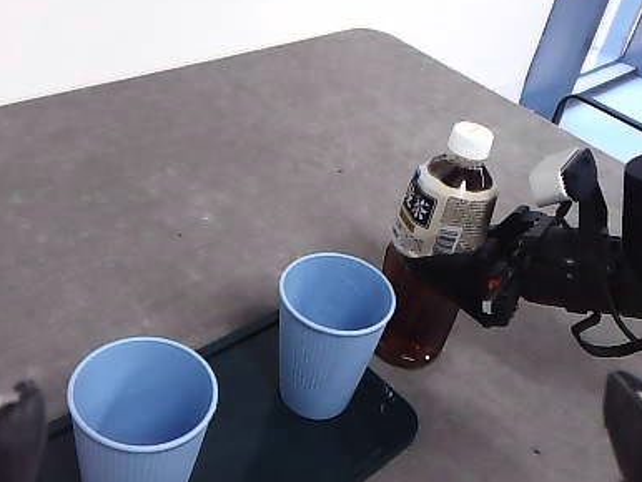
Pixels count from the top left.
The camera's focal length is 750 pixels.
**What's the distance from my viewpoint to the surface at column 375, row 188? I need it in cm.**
85.7 centimeters

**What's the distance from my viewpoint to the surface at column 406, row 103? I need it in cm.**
104.1 centimeters

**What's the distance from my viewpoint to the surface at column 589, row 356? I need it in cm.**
70.0 centimeters

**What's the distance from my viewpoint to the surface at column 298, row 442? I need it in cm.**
56.3 centimeters

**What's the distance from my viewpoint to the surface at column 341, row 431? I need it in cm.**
57.8 centimeters

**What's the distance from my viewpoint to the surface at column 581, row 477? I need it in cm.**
58.7 centimeters

